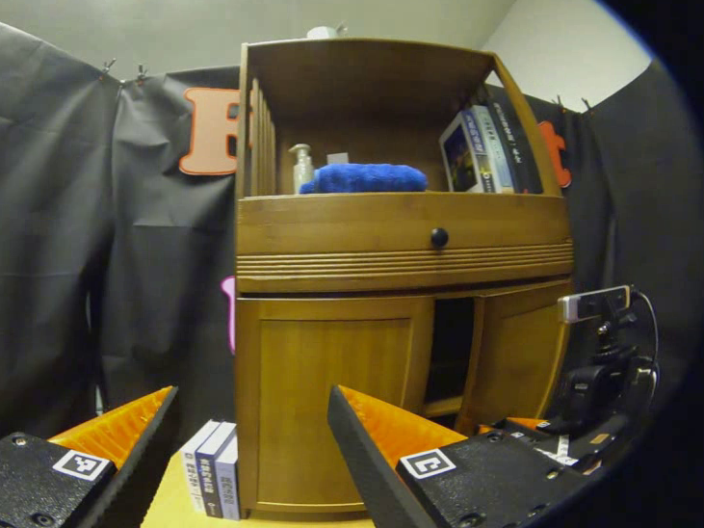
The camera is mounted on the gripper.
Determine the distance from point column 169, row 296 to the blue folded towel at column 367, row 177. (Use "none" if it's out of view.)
55.6cm
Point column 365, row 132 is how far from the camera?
78.1cm
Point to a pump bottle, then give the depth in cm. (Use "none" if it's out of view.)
column 301, row 168, 63.8cm
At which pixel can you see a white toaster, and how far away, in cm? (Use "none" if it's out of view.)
none
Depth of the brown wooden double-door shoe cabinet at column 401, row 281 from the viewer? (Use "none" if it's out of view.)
40.6cm
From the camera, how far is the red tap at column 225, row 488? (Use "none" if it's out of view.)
none
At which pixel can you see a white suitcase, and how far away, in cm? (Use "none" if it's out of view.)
none
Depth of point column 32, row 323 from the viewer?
32.5cm
